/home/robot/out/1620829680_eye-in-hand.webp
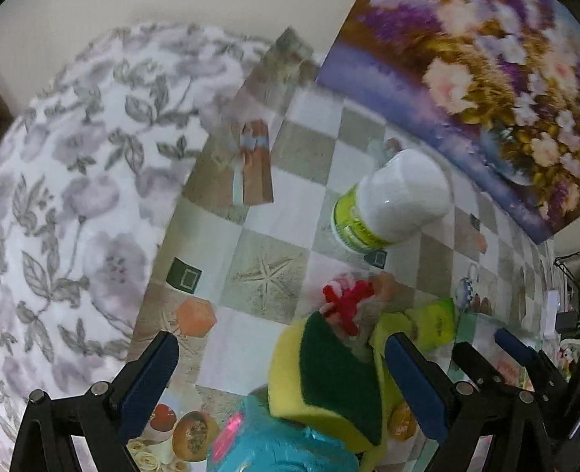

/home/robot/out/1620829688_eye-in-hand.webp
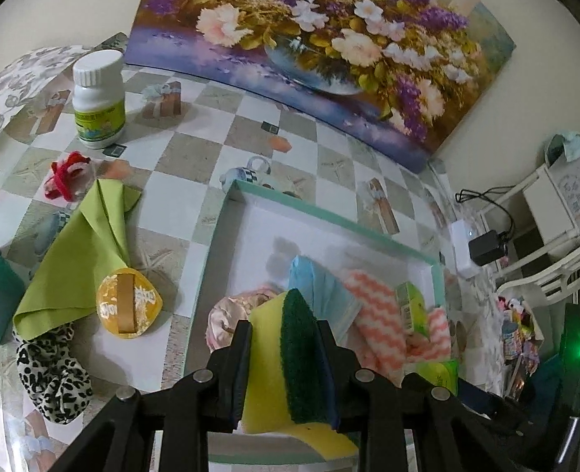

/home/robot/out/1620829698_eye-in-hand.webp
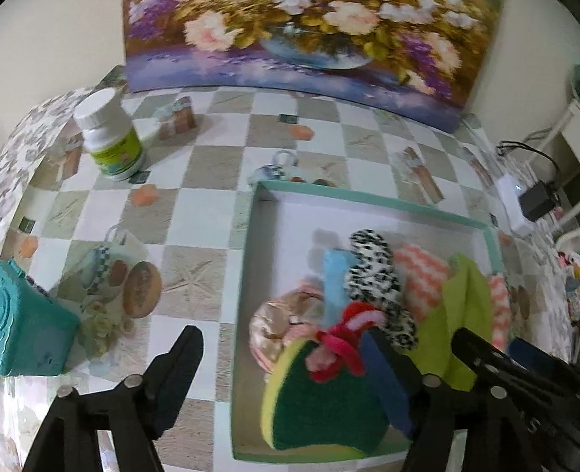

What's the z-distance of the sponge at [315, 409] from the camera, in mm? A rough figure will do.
126 millimetres
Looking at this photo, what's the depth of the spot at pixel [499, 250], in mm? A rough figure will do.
279 millimetres
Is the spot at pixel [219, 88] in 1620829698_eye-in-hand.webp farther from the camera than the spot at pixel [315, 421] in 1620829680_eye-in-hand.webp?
yes
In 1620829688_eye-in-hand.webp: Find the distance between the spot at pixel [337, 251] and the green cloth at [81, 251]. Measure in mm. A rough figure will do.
247 millimetres
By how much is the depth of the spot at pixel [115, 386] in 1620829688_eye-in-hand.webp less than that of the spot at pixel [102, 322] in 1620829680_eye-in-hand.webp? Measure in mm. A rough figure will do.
22 millimetres
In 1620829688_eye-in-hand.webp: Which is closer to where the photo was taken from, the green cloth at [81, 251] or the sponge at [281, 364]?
the sponge
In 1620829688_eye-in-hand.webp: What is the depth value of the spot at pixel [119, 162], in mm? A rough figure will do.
215 millimetres
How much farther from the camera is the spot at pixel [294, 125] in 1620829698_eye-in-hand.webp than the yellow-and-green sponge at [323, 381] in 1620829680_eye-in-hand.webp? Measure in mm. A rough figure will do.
181 millimetres
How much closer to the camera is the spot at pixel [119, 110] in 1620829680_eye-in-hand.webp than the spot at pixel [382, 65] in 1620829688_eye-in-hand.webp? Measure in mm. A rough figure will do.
115 millimetres
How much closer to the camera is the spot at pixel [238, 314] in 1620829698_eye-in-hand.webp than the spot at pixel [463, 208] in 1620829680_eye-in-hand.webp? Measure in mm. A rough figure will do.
131 millimetres
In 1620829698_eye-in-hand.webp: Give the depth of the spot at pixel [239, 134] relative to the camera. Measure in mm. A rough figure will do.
294 millimetres
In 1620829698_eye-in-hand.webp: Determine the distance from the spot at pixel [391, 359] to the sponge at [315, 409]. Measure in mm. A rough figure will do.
74 millimetres
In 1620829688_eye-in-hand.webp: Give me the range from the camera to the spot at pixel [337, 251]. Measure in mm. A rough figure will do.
273 millimetres
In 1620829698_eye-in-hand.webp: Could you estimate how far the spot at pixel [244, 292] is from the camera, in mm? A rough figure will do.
205 millimetres
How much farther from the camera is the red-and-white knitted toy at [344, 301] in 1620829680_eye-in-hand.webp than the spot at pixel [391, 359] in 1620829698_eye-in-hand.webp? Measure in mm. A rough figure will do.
106 millimetres
